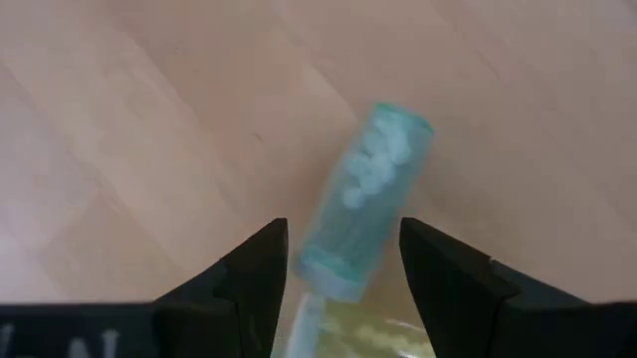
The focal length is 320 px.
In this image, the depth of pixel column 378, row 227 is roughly 103 millimetres.
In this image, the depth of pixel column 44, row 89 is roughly 129 millimetres.
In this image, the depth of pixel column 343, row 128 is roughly 117 millimetres.
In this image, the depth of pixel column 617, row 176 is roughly 110 millimetres.
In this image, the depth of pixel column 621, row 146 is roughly 110 millimetres.
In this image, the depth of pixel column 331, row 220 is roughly 103 millimetres.
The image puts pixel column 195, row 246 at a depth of 125 millimetres.
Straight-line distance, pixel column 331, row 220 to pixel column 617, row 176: 101 millimetres.
